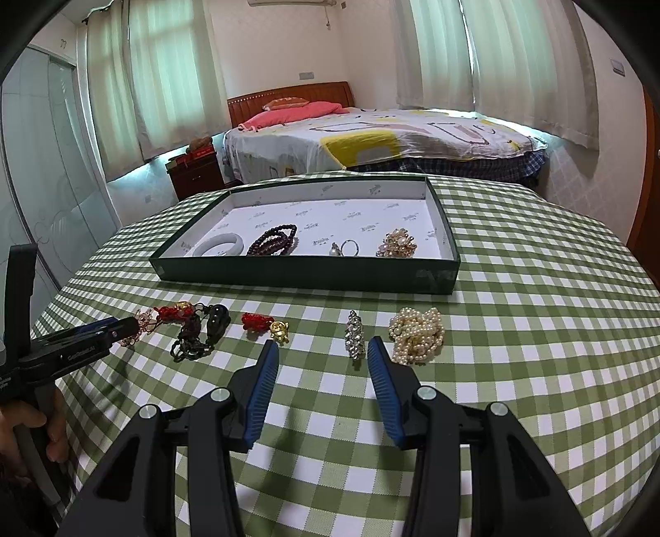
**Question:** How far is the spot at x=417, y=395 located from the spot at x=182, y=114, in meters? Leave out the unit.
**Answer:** 2.661

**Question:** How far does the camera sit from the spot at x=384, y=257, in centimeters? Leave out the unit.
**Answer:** 18.3

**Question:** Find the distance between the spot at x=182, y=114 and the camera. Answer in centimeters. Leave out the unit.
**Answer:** 170.7

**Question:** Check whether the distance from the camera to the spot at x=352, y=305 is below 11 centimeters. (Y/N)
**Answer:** N

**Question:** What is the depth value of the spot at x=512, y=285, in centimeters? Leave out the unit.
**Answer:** 18.6

